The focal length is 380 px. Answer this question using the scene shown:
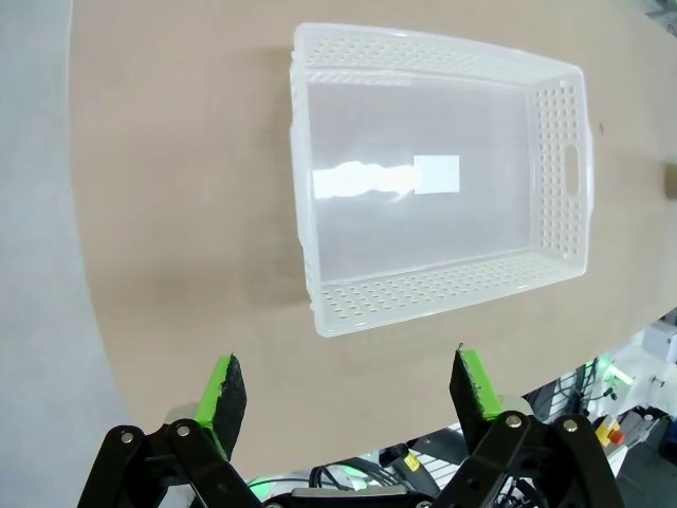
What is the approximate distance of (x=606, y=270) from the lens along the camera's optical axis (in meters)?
0.467

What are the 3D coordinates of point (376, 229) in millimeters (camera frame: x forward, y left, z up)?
(342, -34, 27)

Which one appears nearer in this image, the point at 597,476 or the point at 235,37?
the point at 597,476

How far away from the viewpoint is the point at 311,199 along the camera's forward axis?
0.243 m

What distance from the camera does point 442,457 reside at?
619mm

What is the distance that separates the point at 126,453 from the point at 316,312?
7.33 inches

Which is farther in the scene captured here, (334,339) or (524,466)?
(334,339)

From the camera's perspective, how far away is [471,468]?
73 millimetres

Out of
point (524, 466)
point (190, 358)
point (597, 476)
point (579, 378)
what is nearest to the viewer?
point (597, 476)

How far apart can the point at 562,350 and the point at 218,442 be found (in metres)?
0.517

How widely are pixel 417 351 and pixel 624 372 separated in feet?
2.355

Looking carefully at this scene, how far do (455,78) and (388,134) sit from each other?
96 mm

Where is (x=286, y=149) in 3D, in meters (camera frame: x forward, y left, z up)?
(0.303, 0.042, 0.090)

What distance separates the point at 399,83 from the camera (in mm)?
318

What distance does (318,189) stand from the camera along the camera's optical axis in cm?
31.9

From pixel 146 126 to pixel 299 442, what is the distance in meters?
0.333

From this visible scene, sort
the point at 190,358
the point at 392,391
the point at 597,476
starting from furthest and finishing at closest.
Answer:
the point at 392,391
the point at 190,358
the point at 597,476

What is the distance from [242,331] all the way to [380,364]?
14.2 centimetres

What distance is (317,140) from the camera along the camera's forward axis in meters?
0.309

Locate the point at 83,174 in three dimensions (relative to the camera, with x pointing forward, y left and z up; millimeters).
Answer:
(256, 205, 69)

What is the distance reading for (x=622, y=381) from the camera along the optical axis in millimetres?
716

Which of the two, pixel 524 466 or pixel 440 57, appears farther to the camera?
pixel 440 57

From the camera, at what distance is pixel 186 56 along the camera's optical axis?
0.261 m
